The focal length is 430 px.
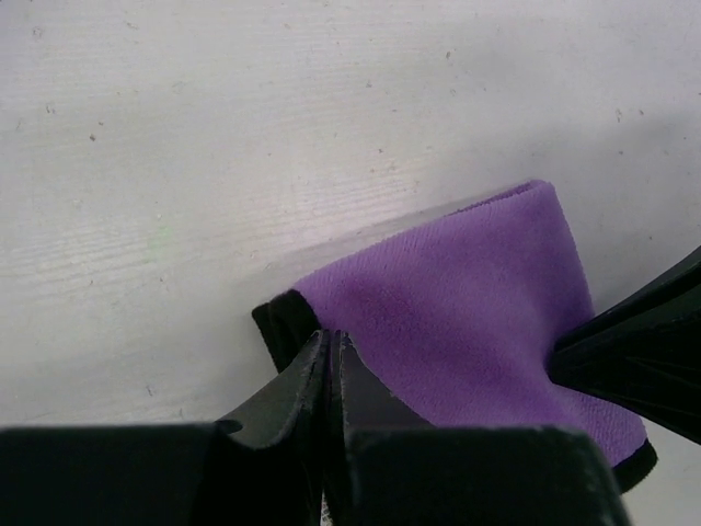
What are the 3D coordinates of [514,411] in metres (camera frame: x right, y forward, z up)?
(0.070, 0.189, -0.064)

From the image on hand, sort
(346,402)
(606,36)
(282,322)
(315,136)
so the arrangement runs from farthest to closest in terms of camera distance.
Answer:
(606,36), (315,136), (282,322), (346,402)

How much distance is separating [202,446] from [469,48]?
0.224 m

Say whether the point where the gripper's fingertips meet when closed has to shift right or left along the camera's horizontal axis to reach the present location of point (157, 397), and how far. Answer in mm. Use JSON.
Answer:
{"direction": "left", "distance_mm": 72}

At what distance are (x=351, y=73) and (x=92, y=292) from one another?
144mm

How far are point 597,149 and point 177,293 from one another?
0.219 m

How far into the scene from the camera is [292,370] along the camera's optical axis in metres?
0.105

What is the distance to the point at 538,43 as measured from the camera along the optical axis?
21.8cm

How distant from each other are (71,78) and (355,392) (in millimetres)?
171

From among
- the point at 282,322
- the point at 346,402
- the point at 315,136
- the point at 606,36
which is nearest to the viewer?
the point at 346,402

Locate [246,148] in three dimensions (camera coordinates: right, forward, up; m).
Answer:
(-0.047, 0.183, 0.051)

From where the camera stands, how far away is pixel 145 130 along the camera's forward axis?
0.569ft

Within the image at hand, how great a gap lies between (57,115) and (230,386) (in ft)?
0.419

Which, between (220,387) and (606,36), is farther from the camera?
(606,36)

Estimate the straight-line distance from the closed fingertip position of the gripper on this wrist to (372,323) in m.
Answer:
0.027

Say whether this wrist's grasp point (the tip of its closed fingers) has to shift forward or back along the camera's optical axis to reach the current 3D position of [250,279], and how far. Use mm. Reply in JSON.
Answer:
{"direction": "forward", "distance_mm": 32}

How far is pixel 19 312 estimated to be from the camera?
0.160 m

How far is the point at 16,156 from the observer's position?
16.3 cm

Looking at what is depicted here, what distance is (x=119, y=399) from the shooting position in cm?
16.7

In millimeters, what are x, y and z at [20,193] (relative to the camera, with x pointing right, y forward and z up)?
(-130, 162, 28)

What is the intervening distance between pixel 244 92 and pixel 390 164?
7.1cm

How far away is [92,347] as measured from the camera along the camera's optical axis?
0.543ft

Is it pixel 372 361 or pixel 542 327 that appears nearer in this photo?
pixel 372 361

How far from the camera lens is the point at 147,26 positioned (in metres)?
0.175

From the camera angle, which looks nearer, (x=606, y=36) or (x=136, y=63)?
(x=136, y=63)

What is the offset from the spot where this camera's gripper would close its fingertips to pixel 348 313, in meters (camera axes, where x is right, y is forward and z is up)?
(0.005, 0.018, 0.006)

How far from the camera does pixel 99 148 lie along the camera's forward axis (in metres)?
0.169
